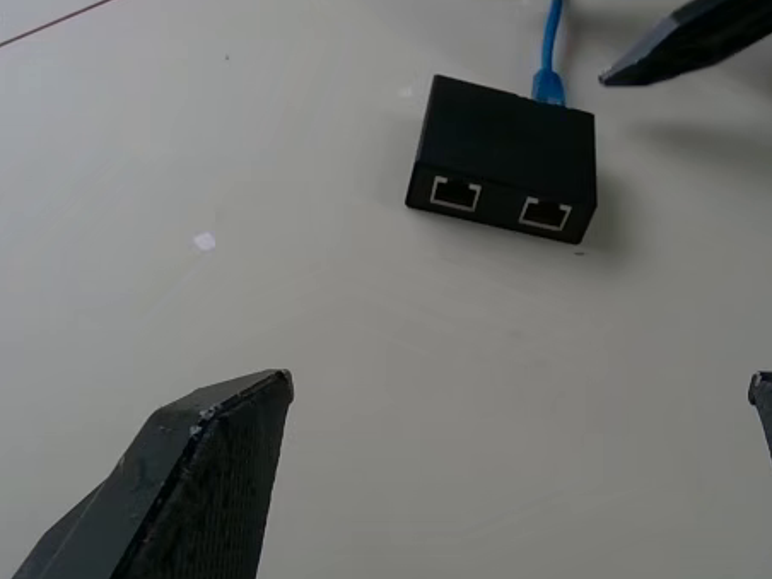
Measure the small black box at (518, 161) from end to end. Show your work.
True size ≈ 5.7 cm
Opposite edges: (421, 140), (594, 179)
Size in the image = √((594 - 421)² + (179 - 140)²) = 177 px
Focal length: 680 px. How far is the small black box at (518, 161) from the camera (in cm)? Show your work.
Distance = focal length · true size / size in the image = 680 · 5.7 / 177 = 21.9 cm
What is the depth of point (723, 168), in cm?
25.4
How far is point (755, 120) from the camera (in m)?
0.275
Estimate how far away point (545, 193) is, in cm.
20.8
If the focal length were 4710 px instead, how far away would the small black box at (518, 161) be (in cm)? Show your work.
Distance = focal length · true size / size in the image = 4710 · 5.7 / 177 = 151.7 cm
